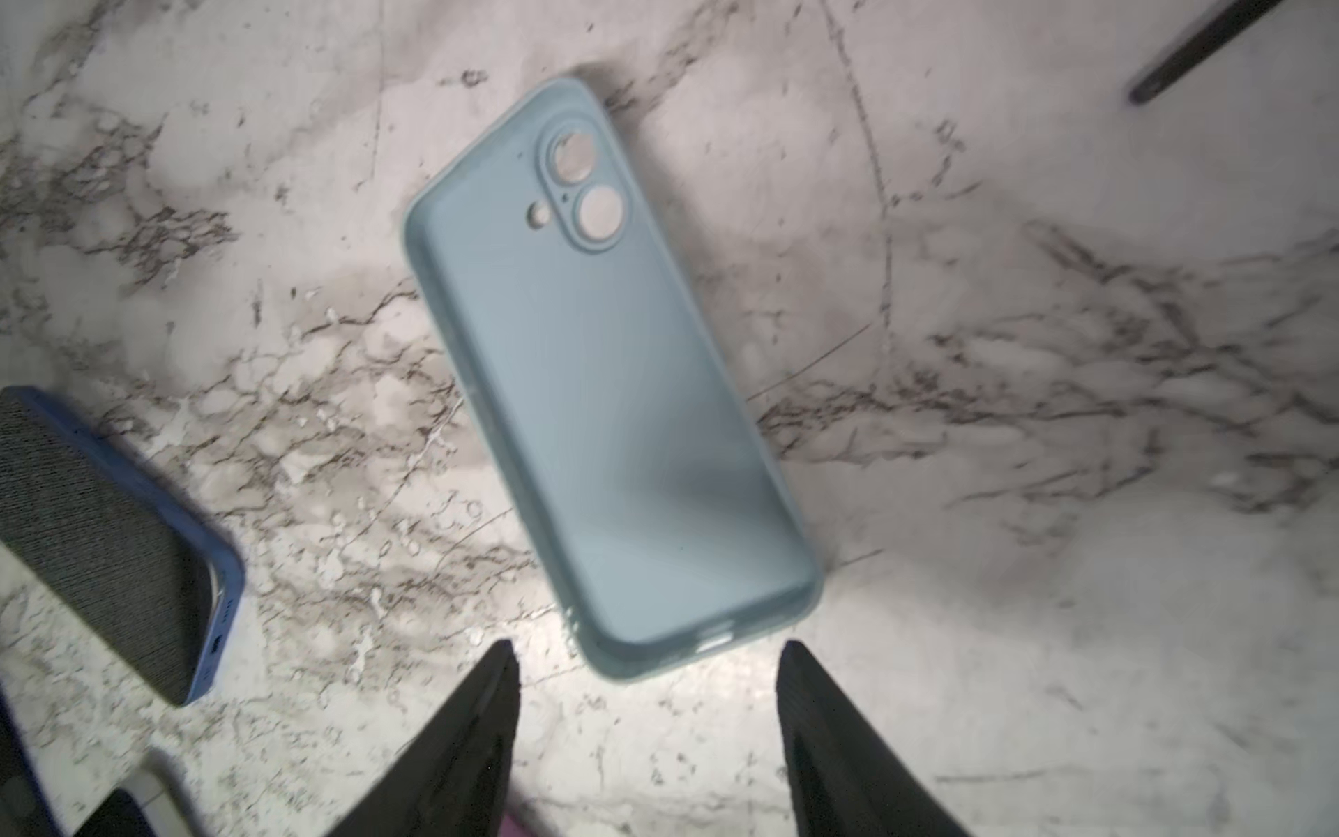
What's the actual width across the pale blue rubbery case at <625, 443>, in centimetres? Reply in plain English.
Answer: The real width of the pale blue rubbery case at <625, 443> is roughly 7.7cm.
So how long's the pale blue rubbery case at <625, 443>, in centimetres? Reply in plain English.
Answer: The actual length of the pale blue rubbery case at <625, 443> is close to 15.8cm.
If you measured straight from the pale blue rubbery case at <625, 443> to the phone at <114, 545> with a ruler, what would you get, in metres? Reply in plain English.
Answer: The pale blue rubbery case at <625, 443> and the phone at <114, 545> are 0.227m apart.
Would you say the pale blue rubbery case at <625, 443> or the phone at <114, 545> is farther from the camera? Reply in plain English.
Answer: Between the phone at <114, 545> and the pale blue rubbery case at <625, 443>, the one that lies farther from the camera is the phone.
